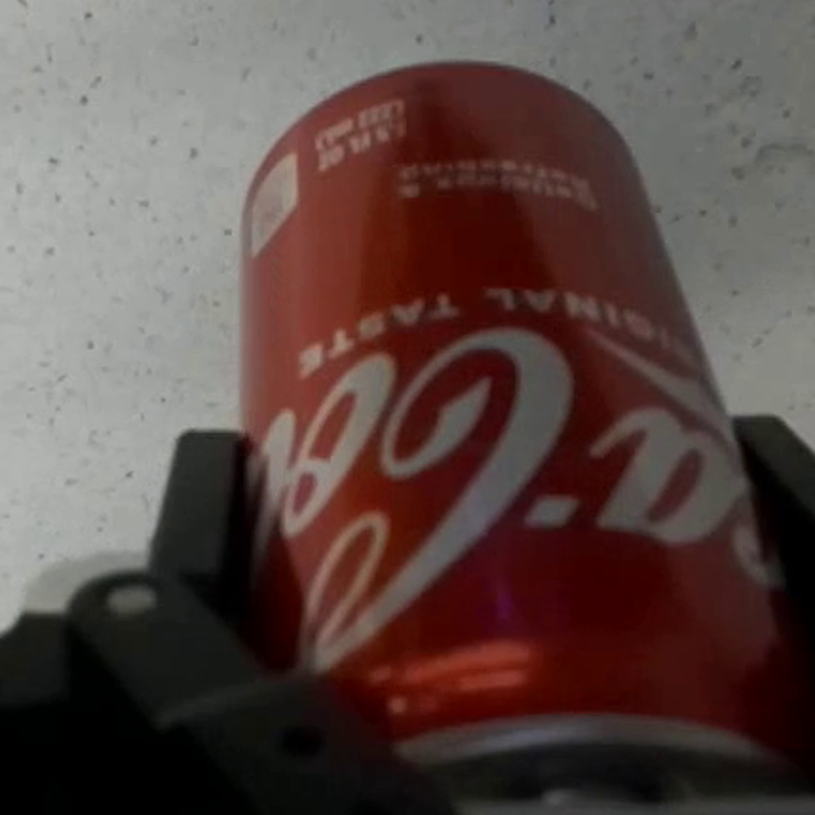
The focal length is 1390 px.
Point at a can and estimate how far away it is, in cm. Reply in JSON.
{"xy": [508, 548], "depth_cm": 12.5}
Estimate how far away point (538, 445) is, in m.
0.133
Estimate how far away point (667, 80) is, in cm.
37.1
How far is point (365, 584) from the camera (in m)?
0.129
